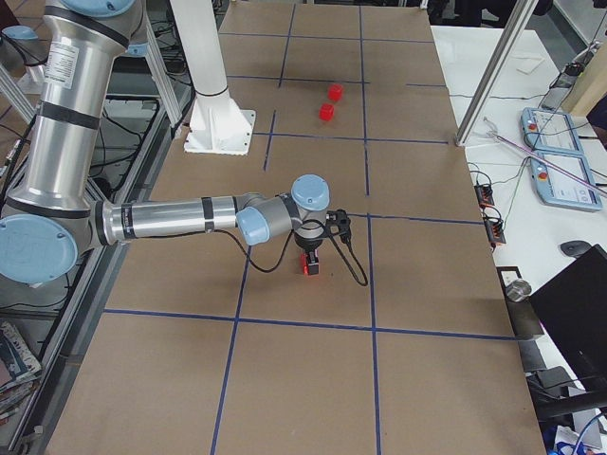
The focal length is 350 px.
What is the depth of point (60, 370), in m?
1.746
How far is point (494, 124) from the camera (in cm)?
168.6
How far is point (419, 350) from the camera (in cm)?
97.7
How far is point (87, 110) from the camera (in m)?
0.553
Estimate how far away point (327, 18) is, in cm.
207.2
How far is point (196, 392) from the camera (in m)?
0.914
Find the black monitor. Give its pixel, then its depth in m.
(572, 309), 0.856 m
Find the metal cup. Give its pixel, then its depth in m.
(516, 291), 1.084 m
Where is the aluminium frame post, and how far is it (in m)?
(514, 25), 1.044 m
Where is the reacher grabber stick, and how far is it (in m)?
(495, 133), 1.648 m
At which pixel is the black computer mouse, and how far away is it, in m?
(575, 248), 1.259 m
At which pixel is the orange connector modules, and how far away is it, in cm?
(493, 226), 129.3 cm
